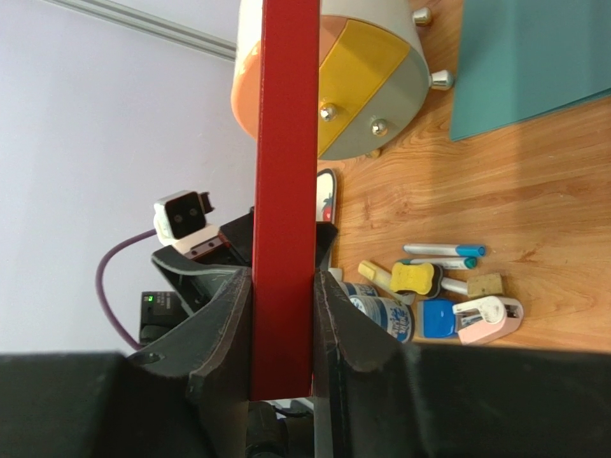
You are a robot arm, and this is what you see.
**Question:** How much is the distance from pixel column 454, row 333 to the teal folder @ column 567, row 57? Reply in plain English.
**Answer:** distance from pixel column 454, row 333 to the teal folder @ column 567, row 57 is roughly 28.3cm

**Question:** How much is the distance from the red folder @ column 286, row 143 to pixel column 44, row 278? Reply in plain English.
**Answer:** distance from the red folder @ column 286, row 143 to pixel column 44, row 278 is roughly 82.7cm

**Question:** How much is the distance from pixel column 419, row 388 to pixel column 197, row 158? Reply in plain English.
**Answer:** distance from pixel column 419, row 388 to pixel column 197, row 158 is roughly 94.1cm

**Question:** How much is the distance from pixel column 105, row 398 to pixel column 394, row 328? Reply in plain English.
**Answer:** distance from pixel column 105, row 398 to pixel column 394, row 328 is roughly 49.6cm

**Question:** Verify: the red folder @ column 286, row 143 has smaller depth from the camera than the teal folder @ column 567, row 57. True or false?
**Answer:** True

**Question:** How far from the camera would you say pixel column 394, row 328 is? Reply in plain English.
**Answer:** Pixel column 394, row 328 has a depth from the camera of 50.1cm.

